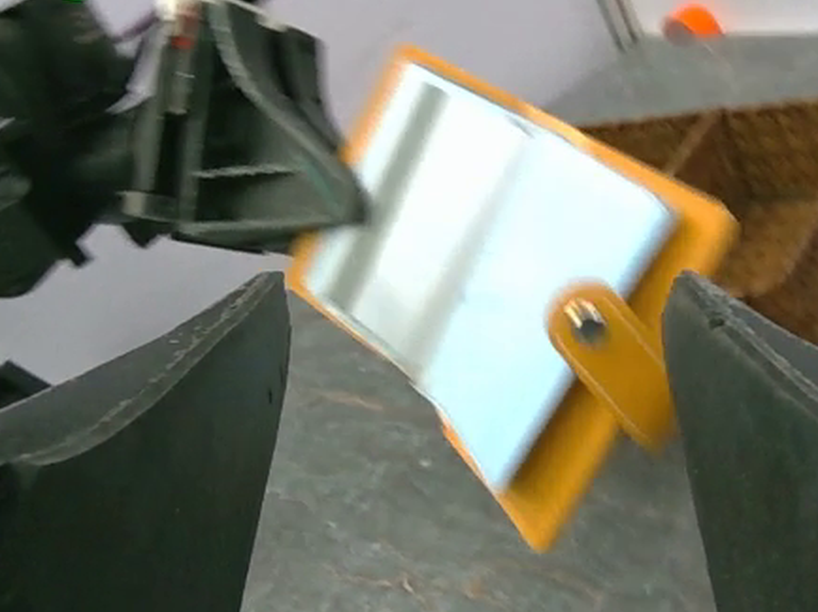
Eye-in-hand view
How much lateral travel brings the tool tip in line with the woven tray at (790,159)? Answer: Measured left/right from the fingertips, the woven tray at (790,159) sits 0.204 m right.
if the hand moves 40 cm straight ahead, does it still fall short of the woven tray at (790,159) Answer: Nope.
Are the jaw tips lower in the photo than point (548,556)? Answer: Nope.
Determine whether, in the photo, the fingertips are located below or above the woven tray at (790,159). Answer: The fingertips appear below the woven tray at (790,159) in the photo.
